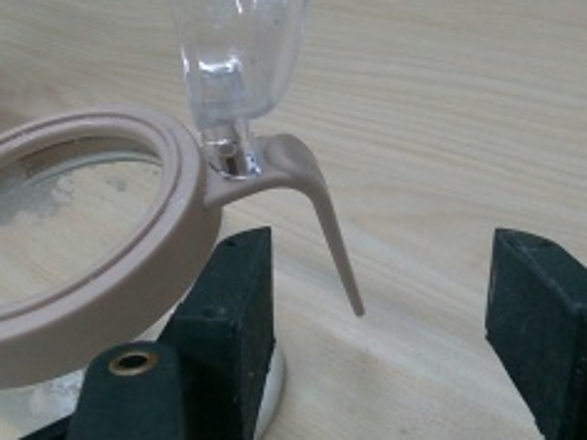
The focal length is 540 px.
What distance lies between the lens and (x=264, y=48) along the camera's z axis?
127 mm

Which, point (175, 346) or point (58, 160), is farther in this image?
point (58, 160)

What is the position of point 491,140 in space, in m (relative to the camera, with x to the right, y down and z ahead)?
(0.096, -0.038, 0.256)

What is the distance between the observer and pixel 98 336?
0.374 feet

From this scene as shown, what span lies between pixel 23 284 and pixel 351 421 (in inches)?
6.45

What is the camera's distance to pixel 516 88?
0.925 feet

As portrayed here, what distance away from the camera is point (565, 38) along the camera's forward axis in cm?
30.7

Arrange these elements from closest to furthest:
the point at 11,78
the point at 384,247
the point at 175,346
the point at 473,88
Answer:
the point at 175,346
the point at 384,247
the point at 473,88
the point at 11,78

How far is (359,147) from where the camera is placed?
0.893 feet

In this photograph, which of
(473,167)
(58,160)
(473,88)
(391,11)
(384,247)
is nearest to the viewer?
(58,160)

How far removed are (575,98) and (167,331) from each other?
10.32 inches

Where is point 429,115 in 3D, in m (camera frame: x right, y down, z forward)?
(0.071, -0.055, 0.280)

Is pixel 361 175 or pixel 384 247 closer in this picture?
pixel 384 247

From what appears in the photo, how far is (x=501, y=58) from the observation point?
0.998 feet

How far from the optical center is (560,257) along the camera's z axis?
84 millimetres

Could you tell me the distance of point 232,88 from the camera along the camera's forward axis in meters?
0.124

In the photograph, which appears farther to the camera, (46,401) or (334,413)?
(46,401)

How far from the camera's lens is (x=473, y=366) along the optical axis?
17.6 centimetres

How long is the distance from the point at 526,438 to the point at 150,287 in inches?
4.69

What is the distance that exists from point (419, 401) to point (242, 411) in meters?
0.115

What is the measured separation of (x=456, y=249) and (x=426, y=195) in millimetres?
35

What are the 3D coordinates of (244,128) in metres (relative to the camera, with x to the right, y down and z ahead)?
(-0.011, -0.021, 0.126)

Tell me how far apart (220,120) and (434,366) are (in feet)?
0.364
